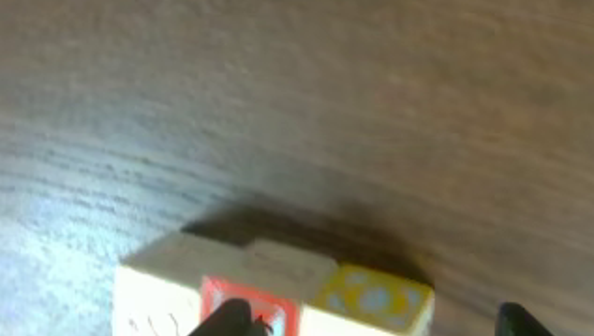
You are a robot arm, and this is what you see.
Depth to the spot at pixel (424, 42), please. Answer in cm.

Depth: 16.6 cm.

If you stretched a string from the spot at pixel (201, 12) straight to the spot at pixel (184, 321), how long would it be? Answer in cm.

Straight line: 9.4 cm.

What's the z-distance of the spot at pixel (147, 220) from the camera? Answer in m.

Estimated at 0.223 m.

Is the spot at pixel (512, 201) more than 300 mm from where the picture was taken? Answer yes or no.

no

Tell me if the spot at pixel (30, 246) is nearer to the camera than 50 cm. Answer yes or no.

yes

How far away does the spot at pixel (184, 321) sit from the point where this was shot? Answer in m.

About 0.185 m from the camera.

